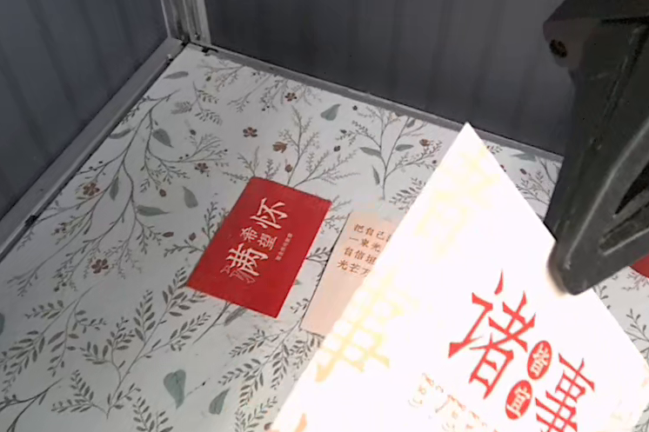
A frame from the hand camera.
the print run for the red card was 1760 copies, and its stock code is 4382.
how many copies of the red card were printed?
1760 copies

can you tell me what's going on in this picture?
a dark gripper is at the right by a bright white card with red chinese characters, above a leafy patterned surface where a red card and a pale pink card are lying, with grey walls behind.

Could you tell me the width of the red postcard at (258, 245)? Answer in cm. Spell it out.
nine centimetres

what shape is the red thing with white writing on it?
rectangular

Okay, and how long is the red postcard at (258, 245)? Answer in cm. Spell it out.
fourteen centimetres

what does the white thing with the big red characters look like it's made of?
it looks like it's made of paper or thin card.

